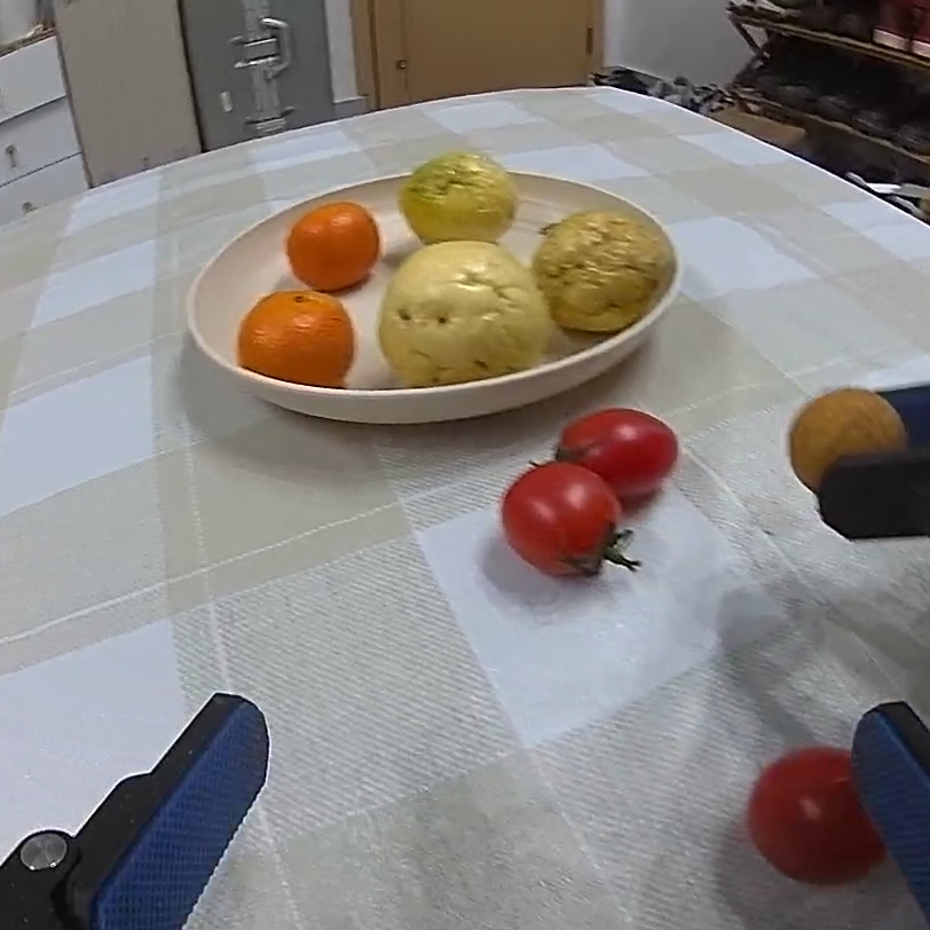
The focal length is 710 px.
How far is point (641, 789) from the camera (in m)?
0.14
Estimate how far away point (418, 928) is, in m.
0.12
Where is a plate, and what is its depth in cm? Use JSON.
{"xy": [254, 267], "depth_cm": 30.5}
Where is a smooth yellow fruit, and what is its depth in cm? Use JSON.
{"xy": [846, 422], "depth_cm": 14.2}
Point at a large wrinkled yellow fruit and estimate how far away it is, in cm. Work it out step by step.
Position in the image: (464, 314)
Endpoints: (379, 325), (542, 297)
Size in pixels = sqrt((542 - 379)^2 + (325 - 297)^2) = 165 px
Actual size: about 5.4 cm
Depth = focal length * actual size / size in pixels = 710 * 5.4 / 165 = 23.2 cm
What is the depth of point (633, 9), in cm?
275.7
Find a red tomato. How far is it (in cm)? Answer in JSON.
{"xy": [808, 826], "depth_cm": 11.5}
